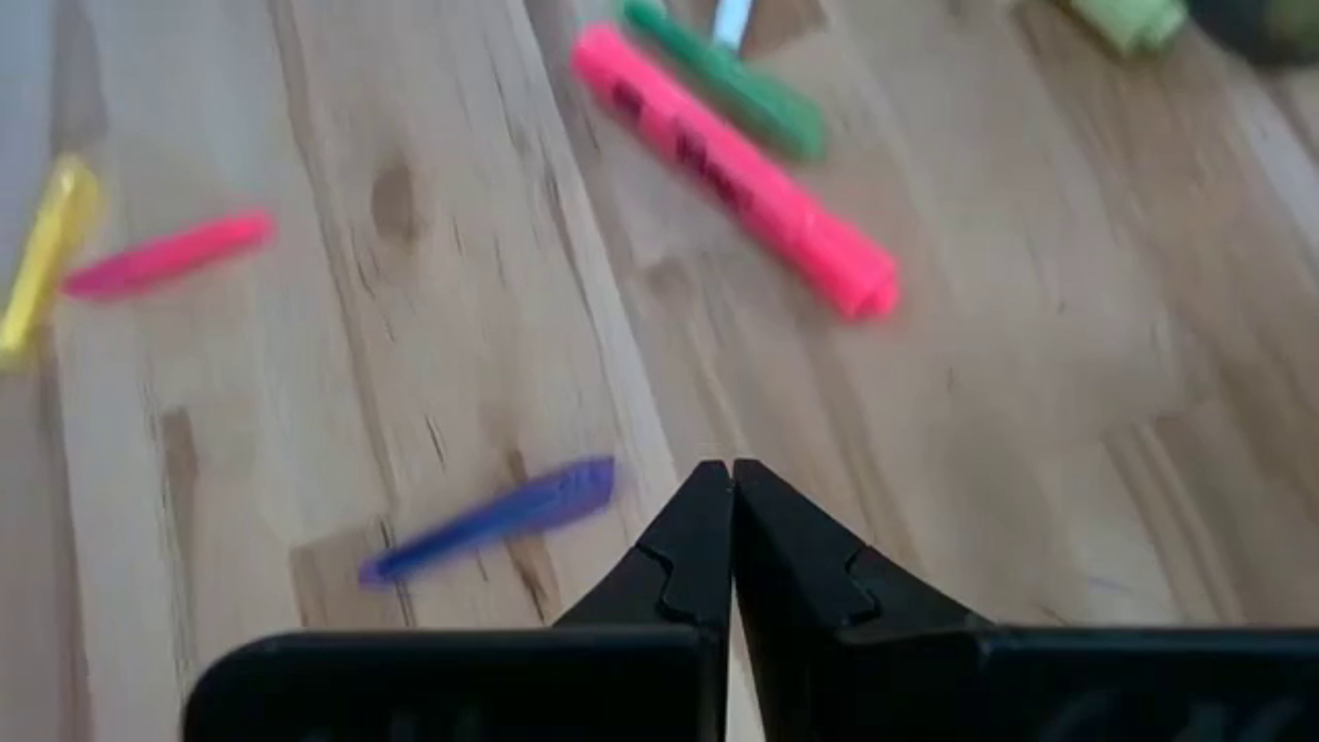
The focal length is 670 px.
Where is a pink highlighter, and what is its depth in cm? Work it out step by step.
Position in the image: (846, 264)
Edge pixels: (717, 194), (755, 151)
Apparent size = √((755 − 717)² + (194 − 151)²) = 57 px
Actual size ≈ 1.6 cm
Distance = focal length × actual size / apparent size = 670 × 1.6 / 57 = 18.8 cm
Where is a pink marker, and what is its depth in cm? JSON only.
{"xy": [172, 256], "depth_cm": 24.2}
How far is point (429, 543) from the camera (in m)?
0.204
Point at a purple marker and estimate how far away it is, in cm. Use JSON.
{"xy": [569, 493], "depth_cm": 19.5}
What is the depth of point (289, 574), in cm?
21.4
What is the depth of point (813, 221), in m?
0.183
